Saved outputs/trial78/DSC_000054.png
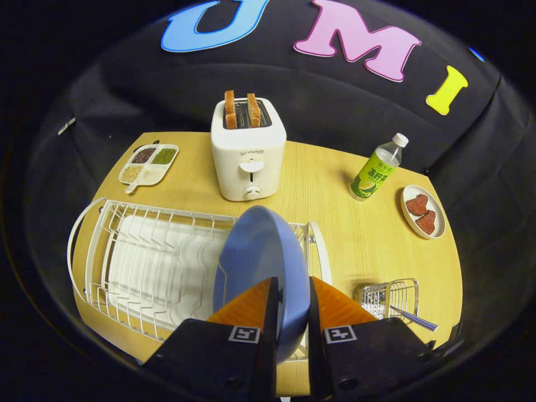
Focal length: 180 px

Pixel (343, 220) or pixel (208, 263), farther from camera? pixel (343, 220)
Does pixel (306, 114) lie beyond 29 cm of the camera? yes
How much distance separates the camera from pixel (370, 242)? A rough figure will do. about 35 cm
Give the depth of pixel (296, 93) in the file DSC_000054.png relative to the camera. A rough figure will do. about 43 cm
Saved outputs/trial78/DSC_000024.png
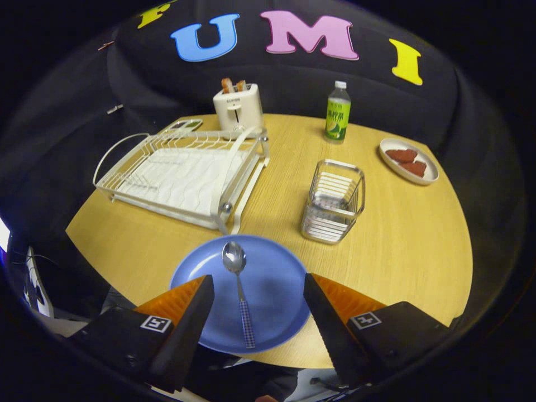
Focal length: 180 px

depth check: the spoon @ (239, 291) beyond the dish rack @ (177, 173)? no
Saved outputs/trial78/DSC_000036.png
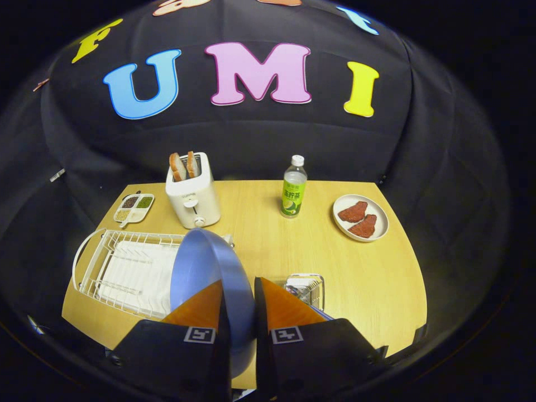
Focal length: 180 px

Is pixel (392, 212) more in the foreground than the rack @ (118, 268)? no
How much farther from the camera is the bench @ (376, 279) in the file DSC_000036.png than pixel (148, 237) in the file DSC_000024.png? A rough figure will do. 8 cm
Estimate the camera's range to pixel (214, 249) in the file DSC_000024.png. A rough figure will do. about 25 cm
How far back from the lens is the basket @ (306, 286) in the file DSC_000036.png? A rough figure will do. about 34 cm
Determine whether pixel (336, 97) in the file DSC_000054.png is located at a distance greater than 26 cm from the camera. yes
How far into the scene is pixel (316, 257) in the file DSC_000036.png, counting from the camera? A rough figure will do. about 44 cm
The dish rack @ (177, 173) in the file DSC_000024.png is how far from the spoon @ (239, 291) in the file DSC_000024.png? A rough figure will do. about 34 cm
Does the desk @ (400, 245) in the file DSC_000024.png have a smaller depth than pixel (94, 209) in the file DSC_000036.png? yes
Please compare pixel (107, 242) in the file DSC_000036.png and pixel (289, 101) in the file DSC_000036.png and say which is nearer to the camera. pixel (107, 242) in the file DSC_000036.png
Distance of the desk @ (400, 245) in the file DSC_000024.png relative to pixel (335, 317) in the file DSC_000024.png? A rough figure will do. about 25 cm
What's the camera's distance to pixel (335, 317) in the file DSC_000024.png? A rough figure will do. about 7 cm
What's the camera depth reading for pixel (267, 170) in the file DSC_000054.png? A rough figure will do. about 31 cm
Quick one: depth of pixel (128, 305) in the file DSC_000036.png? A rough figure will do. about 27 cm
